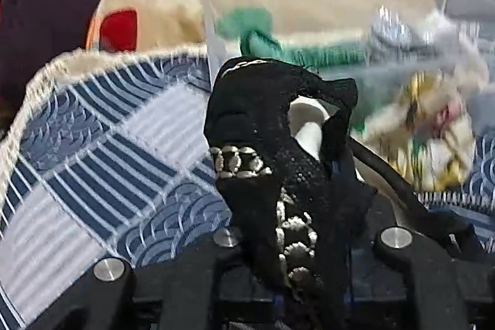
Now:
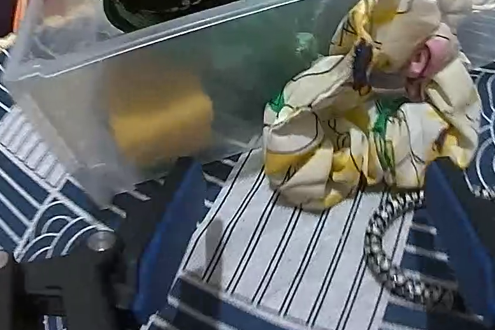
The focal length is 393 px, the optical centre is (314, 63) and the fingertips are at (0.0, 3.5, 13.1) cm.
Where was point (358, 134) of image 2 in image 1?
[402, 154]
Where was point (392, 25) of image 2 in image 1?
[429, 93]
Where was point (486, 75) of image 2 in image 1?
[482, 133]
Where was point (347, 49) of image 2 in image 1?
[404, 104]
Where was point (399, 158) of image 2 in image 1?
[424, 172]
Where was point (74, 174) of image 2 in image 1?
[203, 162]
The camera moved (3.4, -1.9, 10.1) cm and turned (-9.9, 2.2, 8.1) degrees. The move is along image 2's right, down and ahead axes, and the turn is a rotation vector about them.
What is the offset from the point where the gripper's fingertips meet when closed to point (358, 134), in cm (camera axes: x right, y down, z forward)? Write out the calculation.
In image 1: (402, 154)
Lens distortion: small
With the camera's turn undone = (402, 154) rotated by (9.9, -2.2, -8.1) degrees = (391, 73)
Shift in y = 73 - 134 = -61 px
Pixels from centre = 73 - 63 = 10 px
Depth = (focal length × move down - pixels from centre × move ahead) / shift = (393 × (-1.9) - 10 × 10.1) / (-61) = (-746.7 - 101) / (-61) = -847.7 / (-61) = 13.9 cm
Right of the camera = (x - centre x) × depth / focal length = (358 - 314) × 13.9 / 393 = 1.6 cm
Down from the camera = (y - centre y) × depth / focal length = (134 - 63) × 13.9 / 393 = 2.5 cm
From the fingertips = (right, down, depth) - fingertips = (1.6, 2.5, 13.9) - (0.0, 3.5, 13.1) = (1.6, -1.0, 0.8) cm
Between the fingers? maybe
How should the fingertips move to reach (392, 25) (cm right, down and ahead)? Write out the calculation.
In image 1: (429, 93)
Lens distortion: too large to triangulate
Depth ≈ 13.1 cm
Right of the camera = (x - centre x) × depth / focal length = (392 - 314) × 13.1 / 393 = 2.6 cm
Down from the camera = (y - centre y) × depth / focal length = (25 - 63) × 13.1 / 393 = -1.3 cm
From the fingertips = (right, down, depth) - fingertips = (2.6, -1.3, 13.1) - (0.0, 3.5, 13.1) = (2.6, -4.8, 0.0) cm
Between the fingers? no
